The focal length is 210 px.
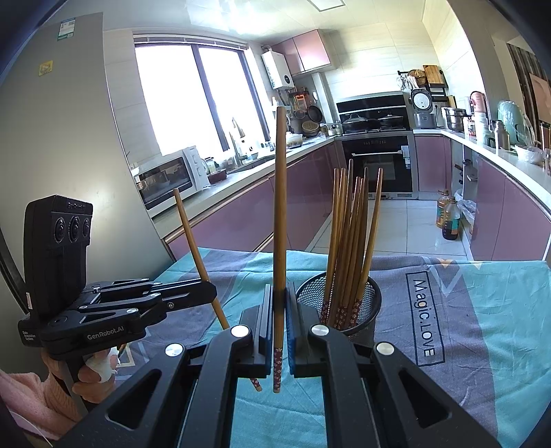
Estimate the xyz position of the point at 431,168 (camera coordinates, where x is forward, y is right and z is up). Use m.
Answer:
(1.689, 1.605, 0.739)

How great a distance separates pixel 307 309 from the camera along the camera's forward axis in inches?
3.75

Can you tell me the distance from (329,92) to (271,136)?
1.076 meters

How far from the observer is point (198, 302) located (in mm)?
151

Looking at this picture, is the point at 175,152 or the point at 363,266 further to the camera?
the point at 175,152

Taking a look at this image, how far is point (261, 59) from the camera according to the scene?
1832mm

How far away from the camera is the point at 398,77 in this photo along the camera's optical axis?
1.681 m

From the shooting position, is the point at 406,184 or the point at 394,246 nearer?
the point at 394,246

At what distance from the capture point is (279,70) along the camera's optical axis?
6.304 feet

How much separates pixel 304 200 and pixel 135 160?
4.007 ft

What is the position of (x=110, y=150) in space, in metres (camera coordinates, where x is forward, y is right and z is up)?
(0.421, -0.475, 0.251)

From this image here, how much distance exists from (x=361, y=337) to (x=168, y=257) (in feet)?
2.042

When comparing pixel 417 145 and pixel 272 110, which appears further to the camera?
pixel 272 110

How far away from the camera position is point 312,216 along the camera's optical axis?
1.714 metres

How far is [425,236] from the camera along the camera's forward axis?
1430 mm

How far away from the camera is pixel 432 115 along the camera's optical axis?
4.898 ft

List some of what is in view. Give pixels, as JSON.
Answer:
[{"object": "black mesh holder", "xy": [362, 310]}]

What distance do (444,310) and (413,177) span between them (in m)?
2.183
